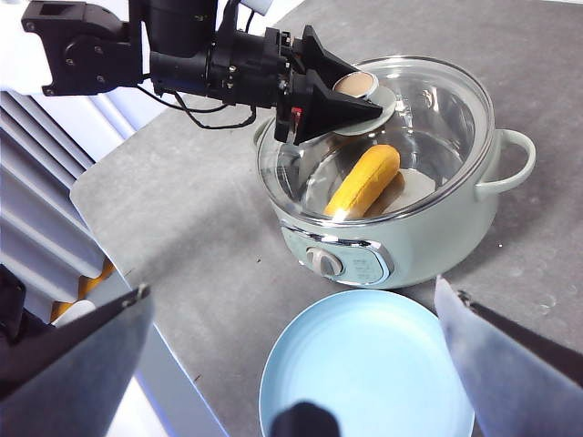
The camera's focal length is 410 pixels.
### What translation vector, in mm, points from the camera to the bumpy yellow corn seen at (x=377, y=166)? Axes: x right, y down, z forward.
(88, -57, 458)

